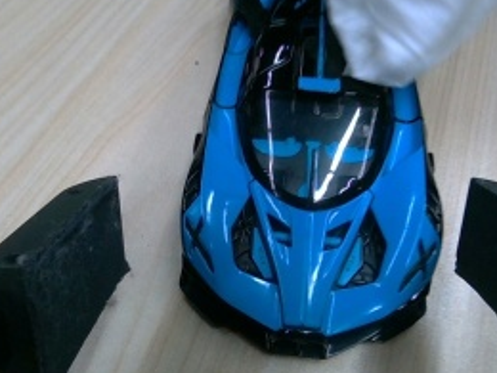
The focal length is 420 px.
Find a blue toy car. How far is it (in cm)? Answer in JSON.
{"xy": [312, 226], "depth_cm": 10.4}
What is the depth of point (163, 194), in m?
0.137
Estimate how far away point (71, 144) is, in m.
0.148
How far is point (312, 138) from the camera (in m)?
0.114
